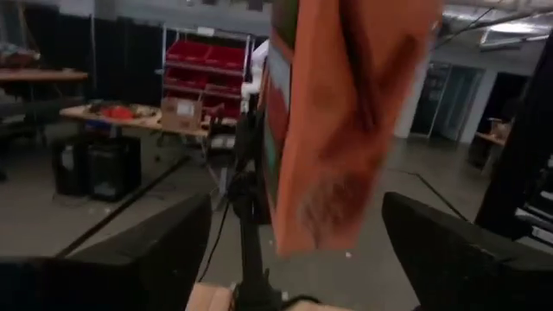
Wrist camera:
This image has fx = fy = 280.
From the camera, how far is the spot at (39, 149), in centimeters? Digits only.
343.9
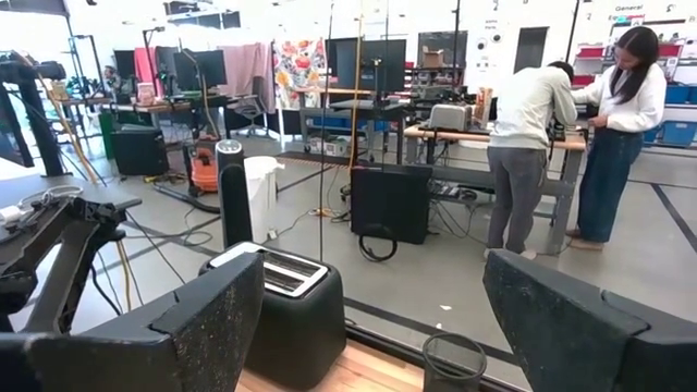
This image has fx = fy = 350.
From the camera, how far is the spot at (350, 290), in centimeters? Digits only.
225.2
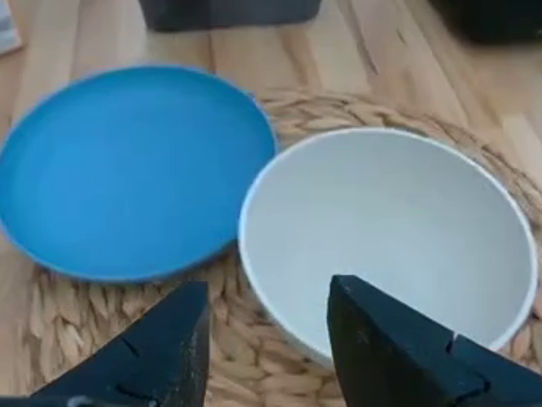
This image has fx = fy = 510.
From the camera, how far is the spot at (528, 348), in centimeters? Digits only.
31.6
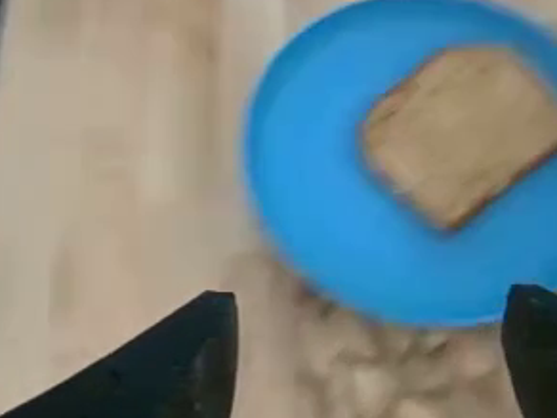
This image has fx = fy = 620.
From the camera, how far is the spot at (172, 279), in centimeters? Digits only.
34.3
